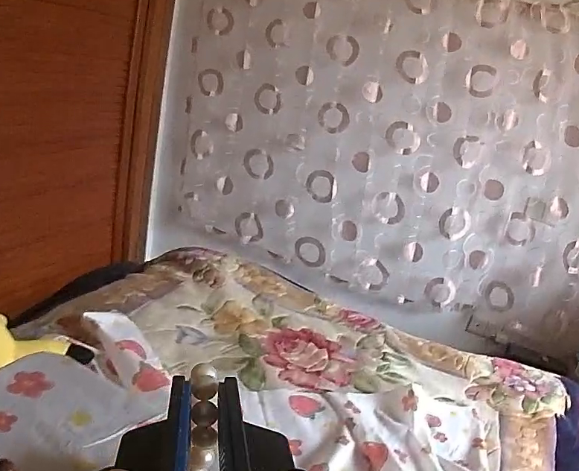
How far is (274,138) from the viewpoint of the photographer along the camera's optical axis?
7.119 ft

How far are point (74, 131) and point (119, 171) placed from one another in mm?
248

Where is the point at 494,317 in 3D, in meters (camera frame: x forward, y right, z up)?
(1.977, 0.974, -0.352)

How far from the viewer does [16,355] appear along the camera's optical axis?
70.5 cm

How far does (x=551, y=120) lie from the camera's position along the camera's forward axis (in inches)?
67.98

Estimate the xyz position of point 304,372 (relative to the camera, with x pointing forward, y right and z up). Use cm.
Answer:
(110.2, 4.4, -33.7)

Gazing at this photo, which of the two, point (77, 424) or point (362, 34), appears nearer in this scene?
point (77, 424)

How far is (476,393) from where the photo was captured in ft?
3.76

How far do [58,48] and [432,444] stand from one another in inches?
50.06

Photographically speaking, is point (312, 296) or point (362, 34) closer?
point (312, 296)

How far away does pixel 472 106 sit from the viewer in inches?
72.57

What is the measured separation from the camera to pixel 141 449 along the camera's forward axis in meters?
0.08

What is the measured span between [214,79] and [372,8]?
0.85 meters

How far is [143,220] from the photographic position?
235.9 cm

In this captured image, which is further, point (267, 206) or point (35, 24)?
point (267, 206)

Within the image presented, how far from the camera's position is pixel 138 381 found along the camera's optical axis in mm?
789

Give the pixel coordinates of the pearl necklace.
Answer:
(199, 449)

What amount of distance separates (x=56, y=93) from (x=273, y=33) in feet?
4.33
